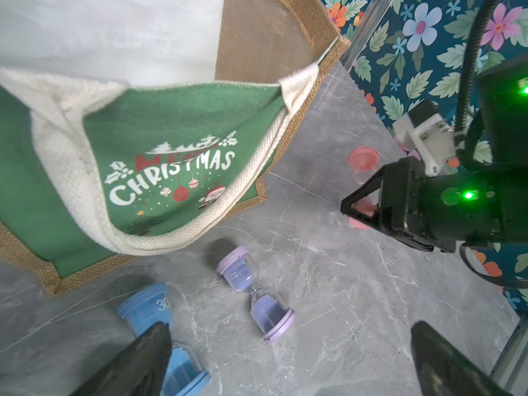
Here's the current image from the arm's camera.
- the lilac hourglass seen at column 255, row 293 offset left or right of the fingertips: left 48 millimeters
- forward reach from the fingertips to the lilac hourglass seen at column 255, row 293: 156 millimeters
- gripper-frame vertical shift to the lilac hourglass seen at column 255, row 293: down 150 millimeters
